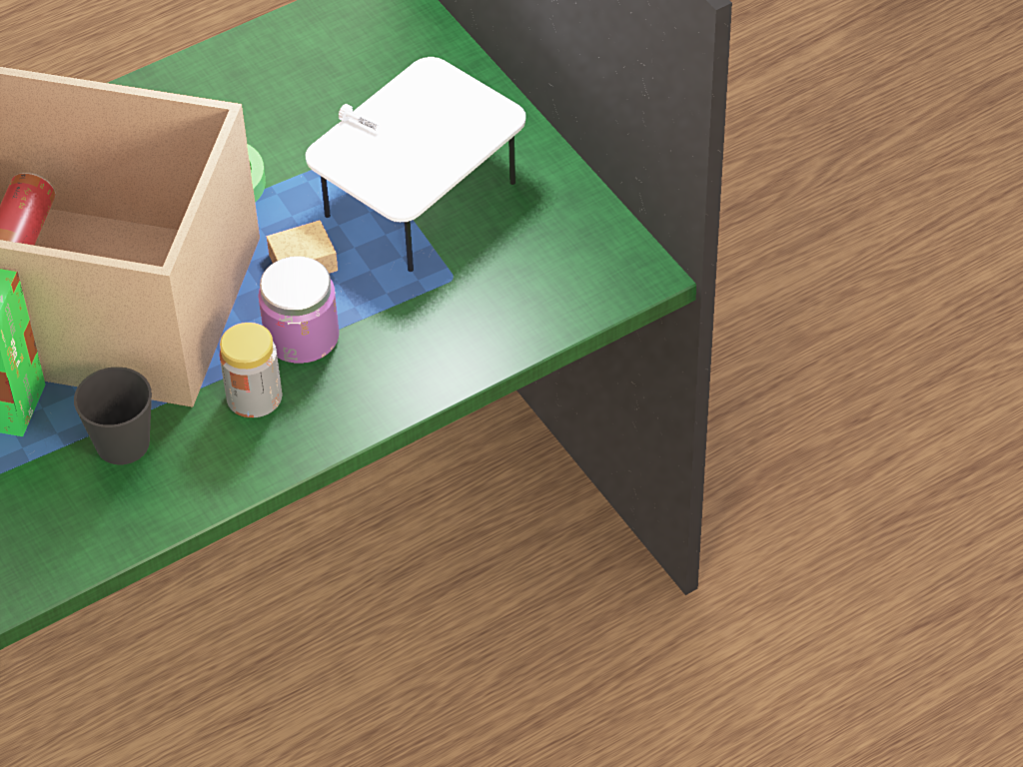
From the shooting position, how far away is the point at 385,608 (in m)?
3.55

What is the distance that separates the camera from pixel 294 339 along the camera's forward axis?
9.764 feet

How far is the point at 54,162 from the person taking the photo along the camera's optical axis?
3.10 m

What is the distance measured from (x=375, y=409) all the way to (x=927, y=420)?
1.05 metres

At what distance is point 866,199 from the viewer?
399.7 centimetres

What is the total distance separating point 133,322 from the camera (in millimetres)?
2885

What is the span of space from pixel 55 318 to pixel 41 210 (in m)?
0.19

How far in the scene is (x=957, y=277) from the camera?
12.780 feet

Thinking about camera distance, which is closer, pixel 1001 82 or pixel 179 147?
pixel 179 147

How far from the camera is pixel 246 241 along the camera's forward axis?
10.110 feet

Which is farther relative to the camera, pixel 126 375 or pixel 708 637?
pixel 708 637

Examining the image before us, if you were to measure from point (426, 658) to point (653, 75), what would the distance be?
0.93 m

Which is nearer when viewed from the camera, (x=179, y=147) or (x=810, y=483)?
(x=179, y=147)

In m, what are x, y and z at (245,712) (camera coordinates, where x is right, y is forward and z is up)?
(-0.343, 3.449, -0.424)

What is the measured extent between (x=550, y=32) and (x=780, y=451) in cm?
83.0

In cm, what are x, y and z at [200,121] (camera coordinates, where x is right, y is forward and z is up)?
(-34.7, 298.9, 29.3)

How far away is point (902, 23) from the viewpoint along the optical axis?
4235mm
